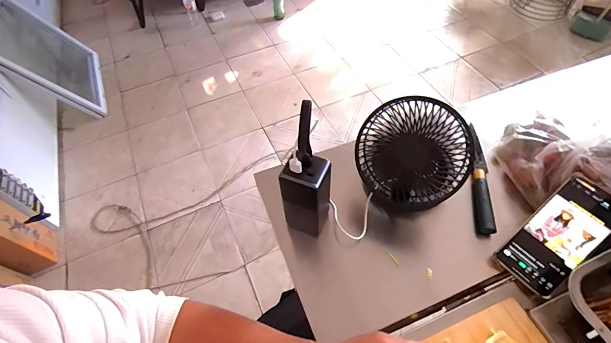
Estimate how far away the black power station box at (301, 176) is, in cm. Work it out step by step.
Opposite edges: (308, 99), (302, 232)
True size ~ 17.1 cm
Size in pixels = sqrt((308 - 302)**2 + (232 - 99)**2) = 133 px
Focal length ~ 320 px
Depth = focal length * true size / size in pixels = 320 * 17.1 / 133 = 41.1 cm
